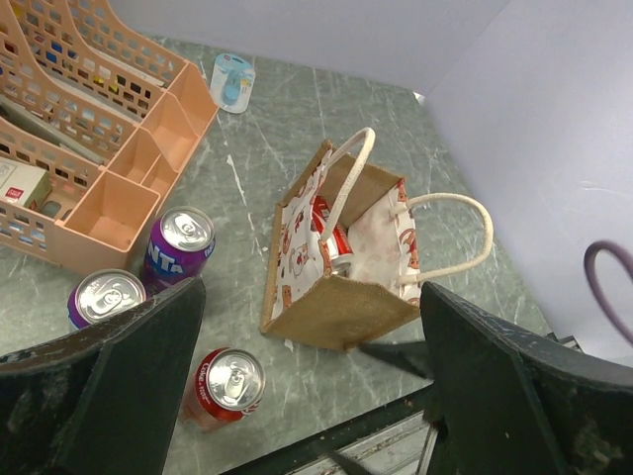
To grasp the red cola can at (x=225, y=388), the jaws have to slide left.
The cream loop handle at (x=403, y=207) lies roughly 0.403 meters from the fingertips.
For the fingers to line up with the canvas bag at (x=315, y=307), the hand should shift 0.004 meters left.
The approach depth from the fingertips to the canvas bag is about 0.143 meters.
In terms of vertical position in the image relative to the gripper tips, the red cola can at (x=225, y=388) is further down.
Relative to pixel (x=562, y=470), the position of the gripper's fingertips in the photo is higher.
